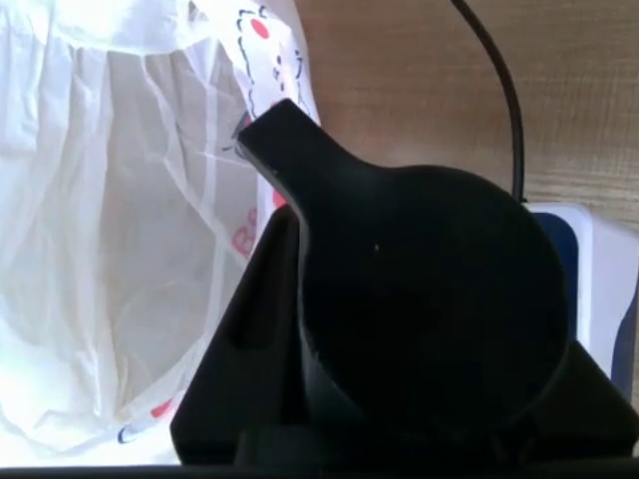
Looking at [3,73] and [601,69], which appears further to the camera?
[3,73]

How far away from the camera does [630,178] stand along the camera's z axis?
0.191 m

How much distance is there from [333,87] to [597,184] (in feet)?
0.500

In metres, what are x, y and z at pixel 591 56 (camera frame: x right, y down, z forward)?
(0.131, -0.088, 0.204)

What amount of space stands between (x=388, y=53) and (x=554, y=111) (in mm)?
97

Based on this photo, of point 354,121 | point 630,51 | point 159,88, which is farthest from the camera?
point 159,88

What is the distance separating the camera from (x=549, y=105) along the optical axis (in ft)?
0.687

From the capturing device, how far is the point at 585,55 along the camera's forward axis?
0.673ft

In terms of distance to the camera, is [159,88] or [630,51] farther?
[159,88]

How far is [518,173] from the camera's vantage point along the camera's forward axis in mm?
210

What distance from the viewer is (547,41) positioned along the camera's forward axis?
21.3 cm

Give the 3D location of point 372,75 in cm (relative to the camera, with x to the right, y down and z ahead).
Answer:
(3.1, -9.6, 25.2)

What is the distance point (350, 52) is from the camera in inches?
10.22

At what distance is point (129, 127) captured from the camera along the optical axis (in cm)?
31.6

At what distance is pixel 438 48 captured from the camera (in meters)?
0.237

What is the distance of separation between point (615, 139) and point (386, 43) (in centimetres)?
13.1

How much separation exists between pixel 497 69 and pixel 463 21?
1.38 inches

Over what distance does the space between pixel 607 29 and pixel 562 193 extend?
3.23 inches

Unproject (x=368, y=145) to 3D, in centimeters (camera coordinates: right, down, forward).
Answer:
(2.8, -5.4, 24.8)

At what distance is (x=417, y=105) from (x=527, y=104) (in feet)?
0.185

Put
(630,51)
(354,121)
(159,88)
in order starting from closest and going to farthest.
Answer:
(630,51), (354,121), (159,88)

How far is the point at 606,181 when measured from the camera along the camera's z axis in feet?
0.639
